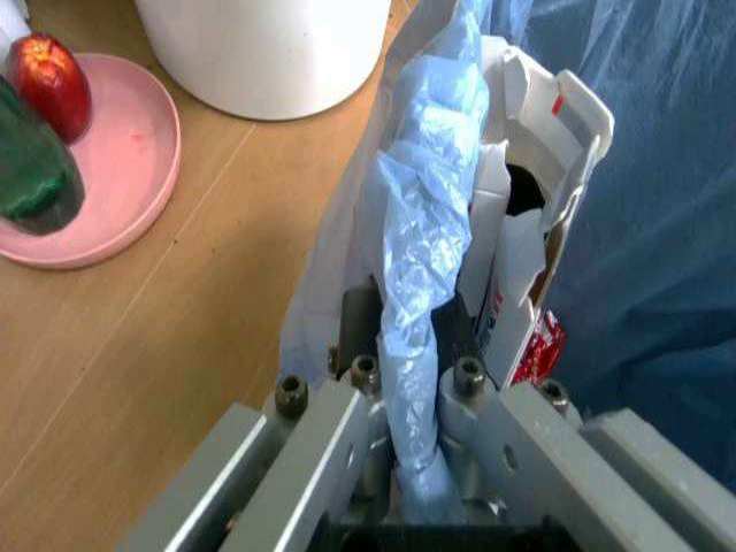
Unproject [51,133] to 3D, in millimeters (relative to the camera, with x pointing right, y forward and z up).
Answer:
(-311, 362, 107)

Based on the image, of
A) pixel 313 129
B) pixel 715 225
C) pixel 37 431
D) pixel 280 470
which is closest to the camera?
pixel 280 470

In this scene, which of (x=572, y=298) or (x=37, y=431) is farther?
(x=37, y=431)

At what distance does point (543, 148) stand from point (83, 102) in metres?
0.474

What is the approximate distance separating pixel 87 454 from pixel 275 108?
341 mm

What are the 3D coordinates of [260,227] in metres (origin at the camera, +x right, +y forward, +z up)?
(-0.124, 0.435, 0.045)

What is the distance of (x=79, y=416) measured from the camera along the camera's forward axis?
0.341 metres

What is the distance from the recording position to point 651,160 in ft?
0.603

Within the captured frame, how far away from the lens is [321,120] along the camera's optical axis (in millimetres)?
503

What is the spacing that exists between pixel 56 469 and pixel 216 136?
0.309 m

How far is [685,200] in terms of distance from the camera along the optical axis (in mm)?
184

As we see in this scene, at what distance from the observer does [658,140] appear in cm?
17.8

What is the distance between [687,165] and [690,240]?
3.4 centimetres

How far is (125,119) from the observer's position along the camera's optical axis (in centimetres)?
43.4

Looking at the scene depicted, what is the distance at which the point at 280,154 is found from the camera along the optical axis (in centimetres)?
47.3

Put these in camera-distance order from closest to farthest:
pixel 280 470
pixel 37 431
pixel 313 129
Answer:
1. pixel 280 470
2. pixel 37 431
3. pixel 313 129

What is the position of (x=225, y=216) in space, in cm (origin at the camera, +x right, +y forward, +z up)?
(-16.3, 43.2, 5.4)

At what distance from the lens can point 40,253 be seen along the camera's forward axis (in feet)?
1.219

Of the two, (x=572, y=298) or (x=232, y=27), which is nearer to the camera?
(x=572, y=298)

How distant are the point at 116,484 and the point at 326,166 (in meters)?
0.335

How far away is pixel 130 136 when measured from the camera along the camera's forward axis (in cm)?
42.8

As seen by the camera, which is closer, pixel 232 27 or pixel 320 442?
pixel 320 442
